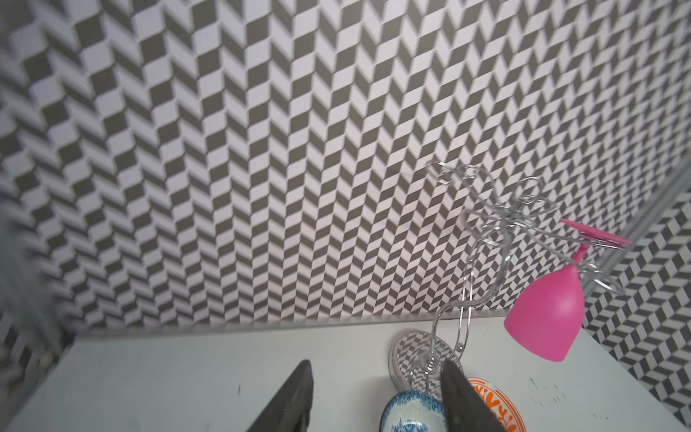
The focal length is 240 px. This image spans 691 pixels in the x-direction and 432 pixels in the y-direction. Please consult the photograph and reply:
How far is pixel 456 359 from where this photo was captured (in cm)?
47.6

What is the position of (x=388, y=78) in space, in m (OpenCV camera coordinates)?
(0.030, -0.192, 0.323)

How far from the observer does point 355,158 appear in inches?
14.56

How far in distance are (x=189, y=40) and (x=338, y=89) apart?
0.165 m

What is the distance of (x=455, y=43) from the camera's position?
0.319m

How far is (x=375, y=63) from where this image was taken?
0.310m

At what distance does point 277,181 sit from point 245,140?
6.5cm

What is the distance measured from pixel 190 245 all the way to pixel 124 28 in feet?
0.826

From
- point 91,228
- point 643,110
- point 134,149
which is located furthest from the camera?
point 643,110

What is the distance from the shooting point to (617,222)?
59.4cm

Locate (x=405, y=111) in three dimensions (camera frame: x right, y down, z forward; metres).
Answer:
(0.057, -0.164, 0.352)

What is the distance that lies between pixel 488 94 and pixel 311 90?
0.860 ft

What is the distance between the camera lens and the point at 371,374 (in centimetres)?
43.8

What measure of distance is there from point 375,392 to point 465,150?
1.360ft

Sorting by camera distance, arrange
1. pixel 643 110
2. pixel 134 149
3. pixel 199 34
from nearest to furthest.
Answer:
1. pixel 199 34
2. pixel 134 149
3. pixel 643 110

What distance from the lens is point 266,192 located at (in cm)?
36.4

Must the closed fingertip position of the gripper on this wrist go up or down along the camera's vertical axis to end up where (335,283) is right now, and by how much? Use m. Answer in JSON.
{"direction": "down", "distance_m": 0.047}

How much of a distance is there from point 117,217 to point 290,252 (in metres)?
0.237

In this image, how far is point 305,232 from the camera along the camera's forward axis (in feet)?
1.364

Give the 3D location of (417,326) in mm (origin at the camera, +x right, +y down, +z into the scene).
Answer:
(115, 203, 556)

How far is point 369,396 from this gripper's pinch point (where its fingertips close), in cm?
37.3

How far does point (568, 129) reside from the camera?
429mm

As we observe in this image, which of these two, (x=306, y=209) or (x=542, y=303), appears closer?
(x=542, y=303)

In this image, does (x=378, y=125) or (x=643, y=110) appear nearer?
(x=378, y=125)

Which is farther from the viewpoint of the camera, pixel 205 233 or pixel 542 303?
pixel 205 233

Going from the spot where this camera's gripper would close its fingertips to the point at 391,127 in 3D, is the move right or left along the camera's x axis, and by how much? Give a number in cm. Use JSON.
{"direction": "right", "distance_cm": 3.7}

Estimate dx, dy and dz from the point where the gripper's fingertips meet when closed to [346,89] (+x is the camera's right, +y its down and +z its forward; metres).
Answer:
(-0.026, -0.227, 0.222)
